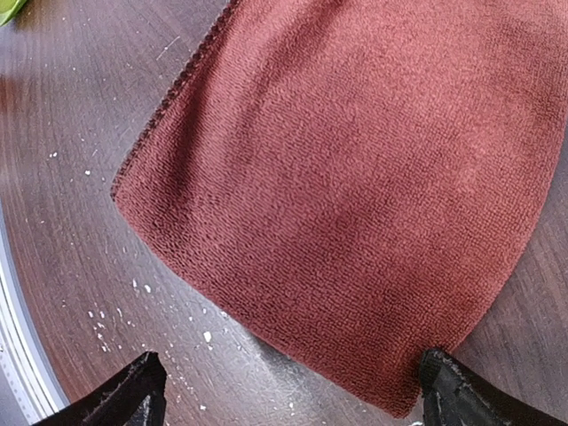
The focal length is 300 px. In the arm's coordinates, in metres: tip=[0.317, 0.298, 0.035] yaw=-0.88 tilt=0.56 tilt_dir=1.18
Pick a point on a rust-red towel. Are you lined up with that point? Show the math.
Rust-red towel: pixel (340, 172)
Spot straight below the gripper: (298, 363)
Offset right in the picture ≈ 0.016 m
Offset up in the picture ≈ 0.068 m
Picture right, in the arm's axes = (cos(yaw), sin(yaw)) = (cos(-0.88), sin(-0.88)) = (0.637, -0.771)
Picture up, in the arm's axes = (-sin(yaw), cos(yaw)) = (0.771, 0.637)
Move = offset right · picture right + offset up · picture up = 0.016 · (0.637, -0.771) + 0.068 · (0.771, 0.637) = (0.063, 0.031) m
Goal = tip + move = (0.317, 0.298) + (0.063, 0.031) = (0.380, 0.329) m
Distance to move = √(0.063² + 0.031²) = 0.070 m
Lined up (within 0.02 m)? 0.070 ≥ 0.02, so no
